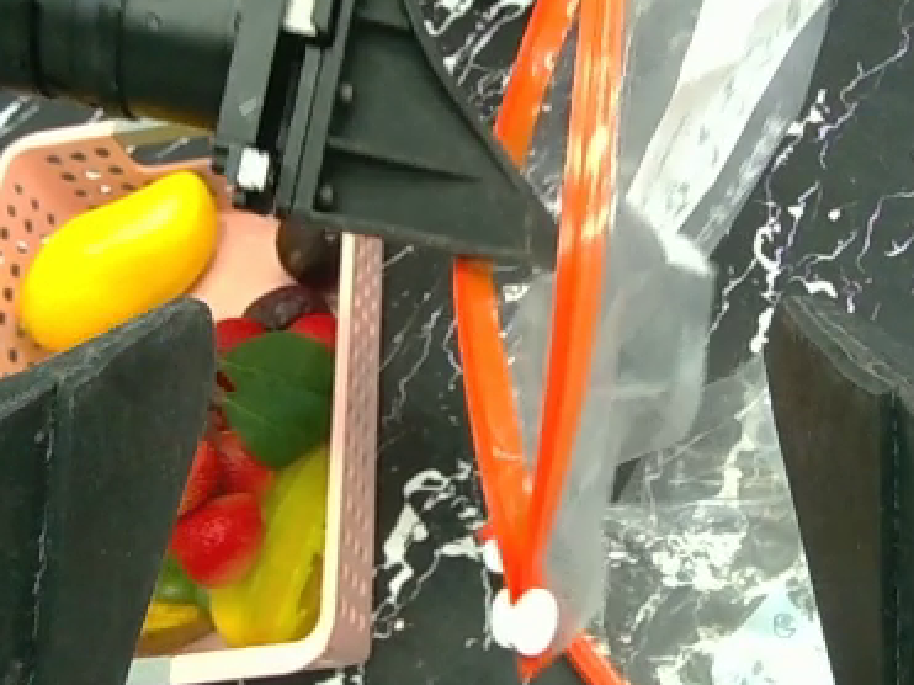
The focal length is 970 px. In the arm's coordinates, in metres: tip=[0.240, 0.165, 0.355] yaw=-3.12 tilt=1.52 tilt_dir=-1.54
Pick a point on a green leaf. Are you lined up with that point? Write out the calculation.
Green leaf: at (282, 373)
Where the gripper would land, going straight down: (578, 534)
Gap right in the picture ≈ -0.142 m
Gap up in the picture ≈ 0.120 m
Picture right, in the arm's axes = (cos(yaw), sin(yaw)) = (cos(-3.12), sin(-3.12)) = (-1.000, -0.022)
Picture up, in the arm's axes = (-sin(yaw), cos(yaw)) = (0.022, -1.000)
Move = gap right × picture right + gap up × picture up = -0.142 × (-1.000, -0.022) + 0.120 × (0.022, -1.000) = (0.145, -0.117) m
Goal = tip + move = (0.240, 0.165) + (0.145, -0.117) = (0.385, 0.048) m
Length of the move = √(0.145² + (-0.117)²) = 0.186 m
Lined up (within 0.02 m)? 0.186 ≥ 0.02, so no
